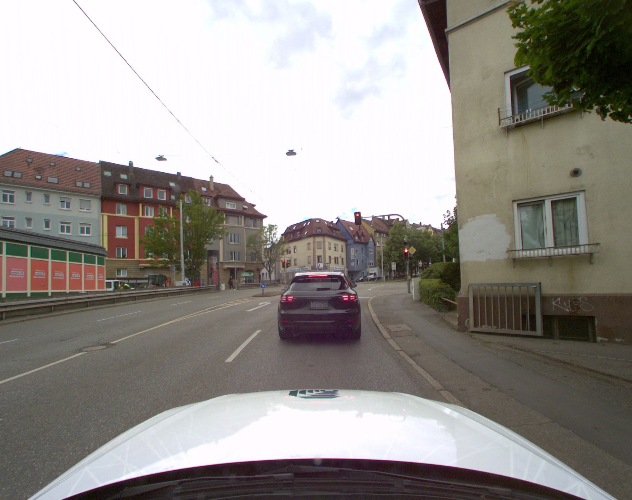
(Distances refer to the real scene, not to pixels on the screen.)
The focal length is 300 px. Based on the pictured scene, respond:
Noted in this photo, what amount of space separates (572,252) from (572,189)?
4.30 feet

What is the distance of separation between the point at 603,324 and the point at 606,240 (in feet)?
5.36

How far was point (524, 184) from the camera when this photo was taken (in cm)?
697

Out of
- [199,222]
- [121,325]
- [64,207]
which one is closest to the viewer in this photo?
[121,325]

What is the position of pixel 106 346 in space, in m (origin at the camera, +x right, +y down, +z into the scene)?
(-4.79, 2.18, 6.64)

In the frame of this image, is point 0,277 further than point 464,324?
Yes

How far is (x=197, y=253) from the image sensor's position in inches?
1202

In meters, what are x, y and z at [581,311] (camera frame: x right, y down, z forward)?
(5.31, 1.24, 6.12)

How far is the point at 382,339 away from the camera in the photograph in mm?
6956

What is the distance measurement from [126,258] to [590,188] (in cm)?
5193

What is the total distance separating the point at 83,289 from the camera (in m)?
17.5

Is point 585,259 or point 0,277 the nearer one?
point 585,259

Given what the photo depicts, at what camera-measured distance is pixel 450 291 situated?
32.5ft

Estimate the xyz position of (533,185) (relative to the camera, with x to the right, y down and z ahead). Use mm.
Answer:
(4745, -1350, 6866)

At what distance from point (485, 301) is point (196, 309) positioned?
39.0ft

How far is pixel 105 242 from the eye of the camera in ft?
144

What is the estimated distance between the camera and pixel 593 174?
6.36 metres

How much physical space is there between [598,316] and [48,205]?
54.4 metres

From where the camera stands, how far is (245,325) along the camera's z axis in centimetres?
909

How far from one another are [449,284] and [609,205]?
188 inches

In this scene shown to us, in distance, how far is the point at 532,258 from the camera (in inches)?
266

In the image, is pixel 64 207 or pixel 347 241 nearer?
pixel 64 207

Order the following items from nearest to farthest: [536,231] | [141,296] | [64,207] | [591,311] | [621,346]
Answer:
[621,346], [591,311], [536,231], [141,296], [64,207]
